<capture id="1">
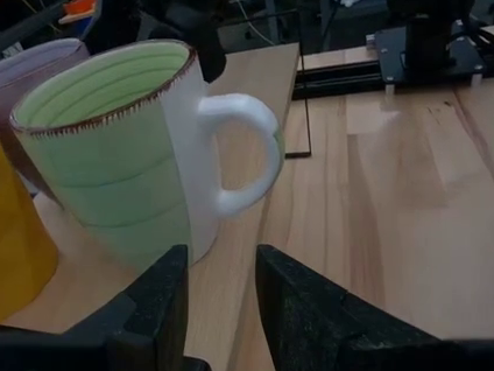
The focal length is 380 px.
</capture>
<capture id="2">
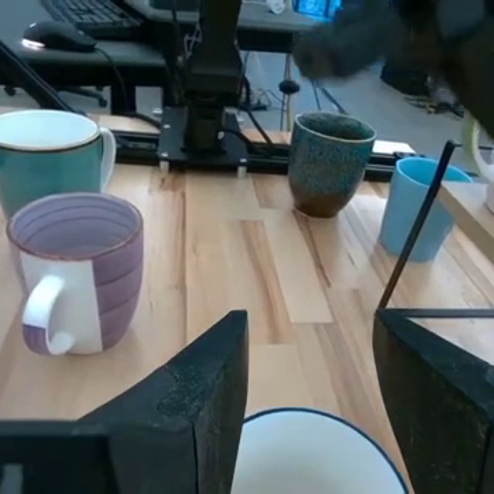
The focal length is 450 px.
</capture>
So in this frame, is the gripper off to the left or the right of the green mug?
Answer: right
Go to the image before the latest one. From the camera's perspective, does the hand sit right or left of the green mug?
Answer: right
